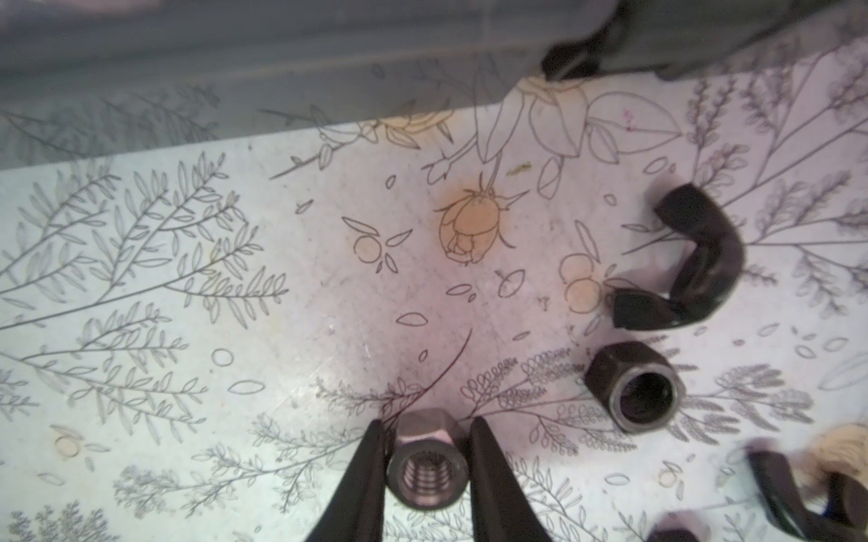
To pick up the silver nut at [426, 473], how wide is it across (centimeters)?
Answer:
about 2.1 cm
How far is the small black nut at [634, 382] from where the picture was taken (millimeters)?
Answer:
about 87 mm
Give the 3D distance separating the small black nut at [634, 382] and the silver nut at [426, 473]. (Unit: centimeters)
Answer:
about 6.5 cm
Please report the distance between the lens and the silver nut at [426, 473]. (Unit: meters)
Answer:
about 0.092 m
